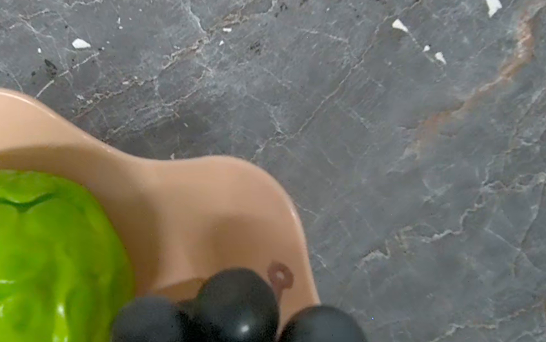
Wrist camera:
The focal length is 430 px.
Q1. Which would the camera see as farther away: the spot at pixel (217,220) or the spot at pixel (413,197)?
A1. That would be the spot at pixel (413,197).

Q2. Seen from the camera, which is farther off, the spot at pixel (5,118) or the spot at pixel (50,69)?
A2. The spot at pixel (50,69) is deeper.

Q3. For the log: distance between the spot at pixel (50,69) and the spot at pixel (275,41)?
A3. About 115 millimeters.

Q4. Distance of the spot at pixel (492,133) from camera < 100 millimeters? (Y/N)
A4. N

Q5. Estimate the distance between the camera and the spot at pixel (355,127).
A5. Approximately 216 millimeters.

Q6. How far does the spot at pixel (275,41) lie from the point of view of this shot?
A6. It's about 224 millimeters away.

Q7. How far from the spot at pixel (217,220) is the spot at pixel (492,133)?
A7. That's roughly 146 millimeters.

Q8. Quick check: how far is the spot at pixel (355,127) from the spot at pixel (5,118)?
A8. They're about 150 millimeters apart.

